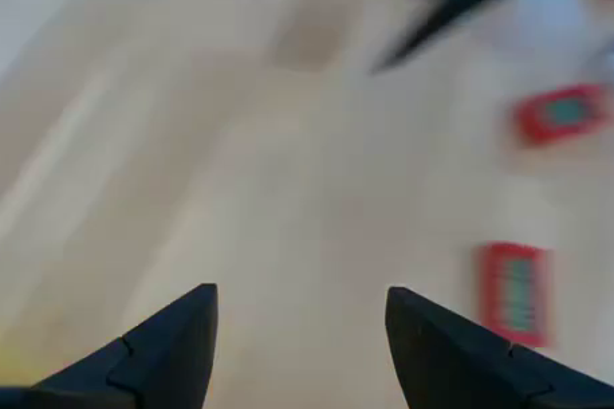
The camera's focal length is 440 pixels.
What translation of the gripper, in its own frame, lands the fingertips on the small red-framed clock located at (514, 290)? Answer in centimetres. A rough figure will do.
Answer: right: 15, down: 7, forward: 15
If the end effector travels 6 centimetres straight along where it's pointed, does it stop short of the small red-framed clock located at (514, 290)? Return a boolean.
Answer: True
